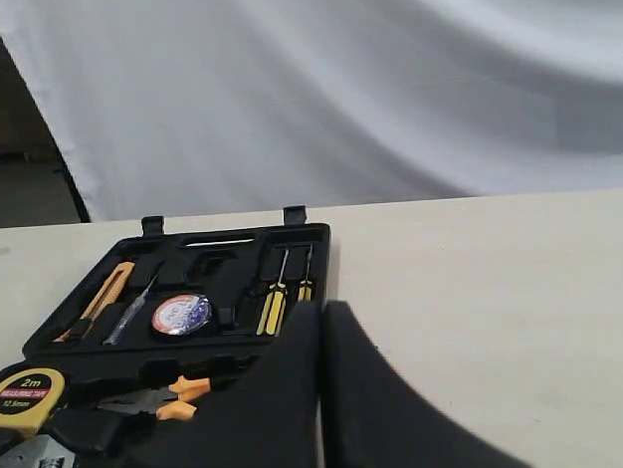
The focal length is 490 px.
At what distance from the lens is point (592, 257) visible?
50.2 centimetres

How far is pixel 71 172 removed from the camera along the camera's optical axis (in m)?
1.129

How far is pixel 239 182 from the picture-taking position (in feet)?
3.406

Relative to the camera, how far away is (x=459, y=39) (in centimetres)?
76.2

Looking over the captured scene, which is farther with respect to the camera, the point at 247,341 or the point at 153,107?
the point at 153,107

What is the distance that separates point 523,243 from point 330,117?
1.483 feet

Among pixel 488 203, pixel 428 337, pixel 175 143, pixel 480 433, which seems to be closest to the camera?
pixel 480 433

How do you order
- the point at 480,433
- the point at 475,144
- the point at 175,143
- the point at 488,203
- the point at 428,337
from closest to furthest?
the point at 480,433, the point at 428,337, the point at 488,203, the point at 475,144, the point at 175,143

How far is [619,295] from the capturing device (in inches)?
17.58

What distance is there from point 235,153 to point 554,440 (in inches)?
31.54

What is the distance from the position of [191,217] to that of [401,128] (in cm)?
39.8

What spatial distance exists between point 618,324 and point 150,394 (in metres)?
0.383

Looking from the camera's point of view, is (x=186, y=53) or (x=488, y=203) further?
(x=186, y=53)

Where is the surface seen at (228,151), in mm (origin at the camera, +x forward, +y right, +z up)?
(1007, -172, 170)

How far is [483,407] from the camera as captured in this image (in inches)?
14.19

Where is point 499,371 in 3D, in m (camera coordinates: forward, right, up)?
(0.388, 0.145, -0.107)

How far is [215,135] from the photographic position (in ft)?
3.272

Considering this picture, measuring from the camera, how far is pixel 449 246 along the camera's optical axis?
1.833 ft

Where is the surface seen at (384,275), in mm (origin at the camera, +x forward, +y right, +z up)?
(525, 78, -44)

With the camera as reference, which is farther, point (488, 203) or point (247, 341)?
point (488, 203)

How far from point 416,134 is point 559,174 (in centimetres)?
24.5

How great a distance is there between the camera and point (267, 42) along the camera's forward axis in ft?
2.807
